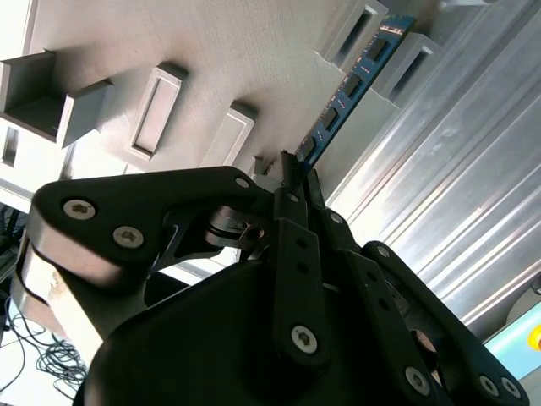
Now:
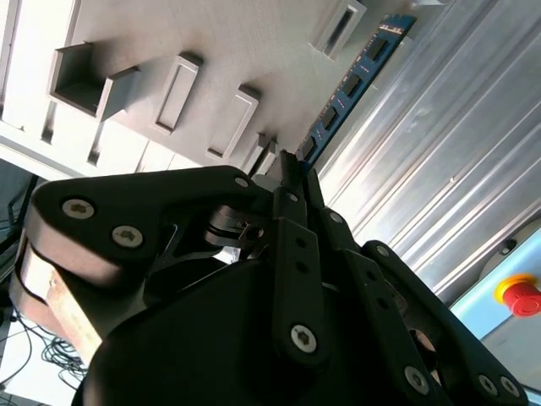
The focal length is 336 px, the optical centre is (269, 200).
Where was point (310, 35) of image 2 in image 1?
[317, 43]
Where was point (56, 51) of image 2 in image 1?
[2, 63]
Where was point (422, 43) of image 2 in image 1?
[451, 51]
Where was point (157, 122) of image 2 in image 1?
[134, 145]
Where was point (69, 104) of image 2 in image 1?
[22, 127]
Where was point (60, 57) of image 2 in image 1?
[7, 71]
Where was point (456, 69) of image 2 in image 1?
[491, 82]
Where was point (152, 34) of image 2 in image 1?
[126, 41]
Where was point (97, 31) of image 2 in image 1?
[60, 37]
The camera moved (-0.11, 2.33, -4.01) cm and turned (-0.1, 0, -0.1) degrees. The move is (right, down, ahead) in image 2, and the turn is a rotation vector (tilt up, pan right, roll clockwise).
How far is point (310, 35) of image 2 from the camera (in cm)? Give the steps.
Match in image 1: (317, 43)
Lens distortion: small
With the camera's turn undone = (317, 43) rotated by (0.1, 0, 0.1) degrees = (317, 42)
Shift in x = 317 − 310 = 7 px, too small to triangulate
Depth by eye ≈ 22.8 cm
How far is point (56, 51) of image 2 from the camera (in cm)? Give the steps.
Match in image 1: (2, 63)
Lens distortion: small
With the camera's turn undone = (2, 63) rotated by (0.1, 0, 0.1) degrees = (2, 62)
Shift in x = 2 − 56 = -54 px
Pixels from centre = 2 − 269 = -267 px
Depth = (focal length × move right − pixels from centre × move ahead) / shift = (336 × (-0.11) − (-267) × (-4.01)) / (-54) = (-36.96 − 1070.67) / (-54) = -1107.63 / (-54) = 20.5 cm
